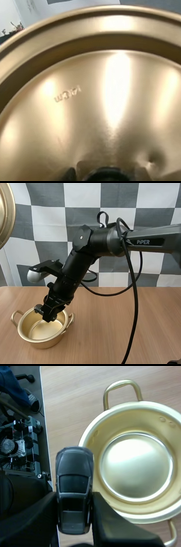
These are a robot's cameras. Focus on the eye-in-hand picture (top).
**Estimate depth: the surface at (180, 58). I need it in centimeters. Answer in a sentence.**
The surface at (180, 58) lies at roughly 14.2 cm from the camera.

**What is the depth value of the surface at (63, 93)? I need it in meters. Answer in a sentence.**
Along the camera's viewing axis, the surface at (63, 93) is 0.153 m out.

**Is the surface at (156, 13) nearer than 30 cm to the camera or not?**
yes

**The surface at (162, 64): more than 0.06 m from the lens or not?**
yes

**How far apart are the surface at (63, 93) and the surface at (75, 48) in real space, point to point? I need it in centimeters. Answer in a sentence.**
The Euclidean distance from the surface at (63, 93) to the surface at (75, 48) measures 2.4 cm.

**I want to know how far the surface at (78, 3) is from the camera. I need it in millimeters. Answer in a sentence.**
Measured from the camera, the surface at (78, 3) is 618 mm away.

